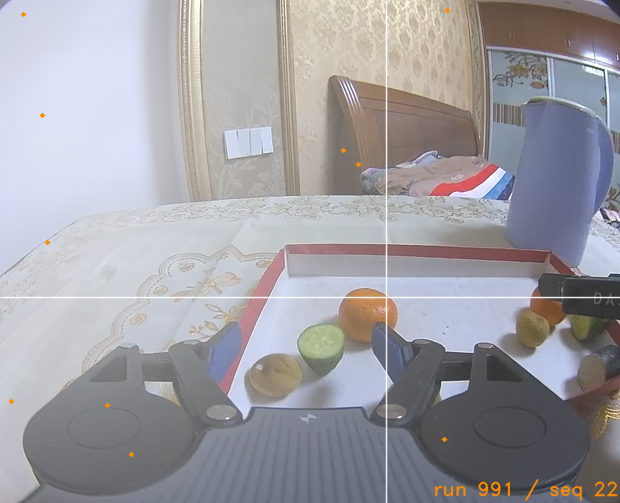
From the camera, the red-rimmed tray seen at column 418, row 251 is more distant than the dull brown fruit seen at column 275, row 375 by 5 inches.
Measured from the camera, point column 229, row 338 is 5 inches away.
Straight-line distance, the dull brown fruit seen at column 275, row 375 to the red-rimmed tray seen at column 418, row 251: 8 inches.
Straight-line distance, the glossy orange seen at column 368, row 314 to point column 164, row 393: 6 inches.
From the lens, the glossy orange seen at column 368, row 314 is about 8 inches away.
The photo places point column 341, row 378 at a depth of 7 inches.
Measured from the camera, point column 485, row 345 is 3 inches away.
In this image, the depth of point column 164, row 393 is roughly 6 inches.
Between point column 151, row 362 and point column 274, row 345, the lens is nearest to point column 151, row 362.
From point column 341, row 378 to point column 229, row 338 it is 4 inches.
